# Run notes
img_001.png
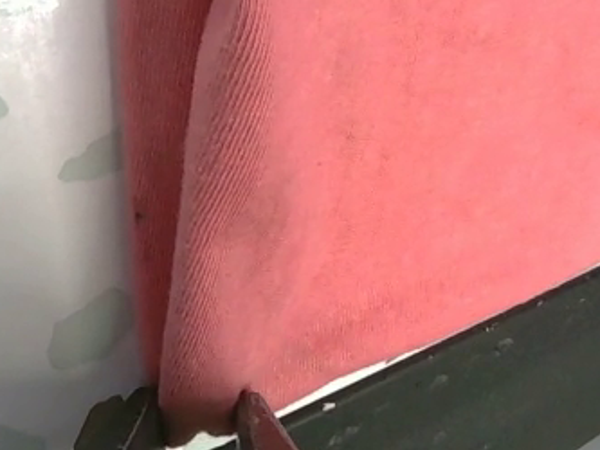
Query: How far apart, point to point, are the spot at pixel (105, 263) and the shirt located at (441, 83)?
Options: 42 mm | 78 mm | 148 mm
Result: 78 mm
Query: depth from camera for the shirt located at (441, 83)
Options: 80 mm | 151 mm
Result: 151 mm
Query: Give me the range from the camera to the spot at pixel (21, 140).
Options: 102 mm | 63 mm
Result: 102 mm
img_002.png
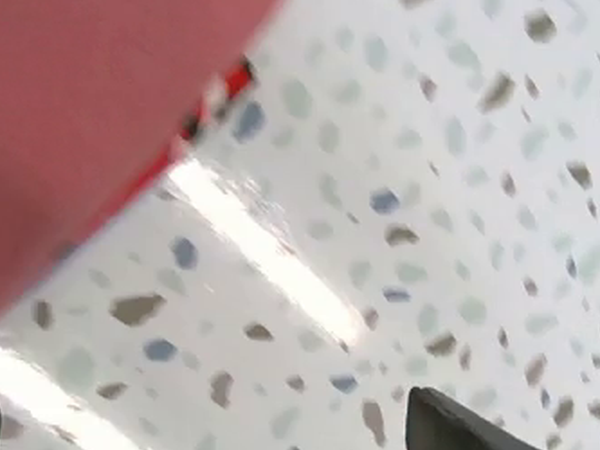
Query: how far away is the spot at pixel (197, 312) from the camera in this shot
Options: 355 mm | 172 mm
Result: 355 mm
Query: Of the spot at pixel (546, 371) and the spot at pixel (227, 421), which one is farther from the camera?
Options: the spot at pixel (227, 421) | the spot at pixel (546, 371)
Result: the spot at pixel (546, 371)
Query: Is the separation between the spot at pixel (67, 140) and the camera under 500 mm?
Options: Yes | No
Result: Yes
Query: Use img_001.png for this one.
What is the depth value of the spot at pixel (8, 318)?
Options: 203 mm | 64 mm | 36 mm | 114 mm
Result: 114 mm
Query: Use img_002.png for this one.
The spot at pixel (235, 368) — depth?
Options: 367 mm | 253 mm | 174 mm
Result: 367 mm
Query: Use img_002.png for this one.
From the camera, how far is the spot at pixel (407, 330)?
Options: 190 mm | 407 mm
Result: 407 mm
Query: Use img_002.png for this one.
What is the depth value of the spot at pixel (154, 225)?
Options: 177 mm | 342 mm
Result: 342 mm
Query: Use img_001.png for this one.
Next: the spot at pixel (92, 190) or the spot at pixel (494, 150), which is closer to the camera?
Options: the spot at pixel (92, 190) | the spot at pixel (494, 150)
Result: the spot at pixel (92, 190)
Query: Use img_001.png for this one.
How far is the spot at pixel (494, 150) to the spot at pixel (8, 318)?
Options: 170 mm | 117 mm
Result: 117 mm
